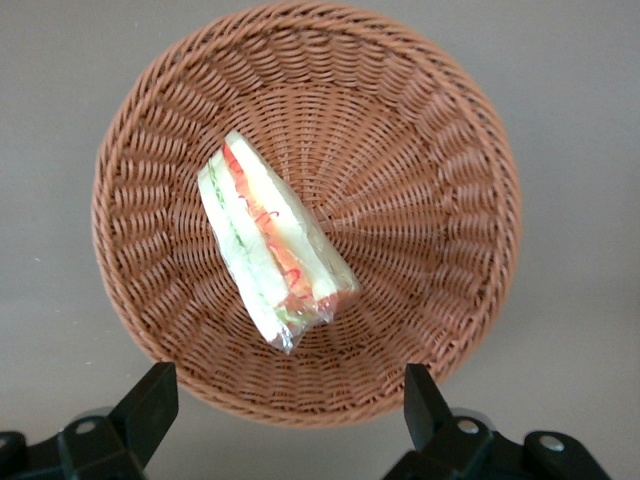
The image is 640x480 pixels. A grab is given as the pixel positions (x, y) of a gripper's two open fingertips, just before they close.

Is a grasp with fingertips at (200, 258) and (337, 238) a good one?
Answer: No

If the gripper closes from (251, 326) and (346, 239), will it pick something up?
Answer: Yes

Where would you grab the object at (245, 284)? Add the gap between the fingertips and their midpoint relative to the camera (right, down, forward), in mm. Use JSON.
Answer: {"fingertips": [[217, 291], [321, 204]], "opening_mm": 82, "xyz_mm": [-32, 2, 227]}

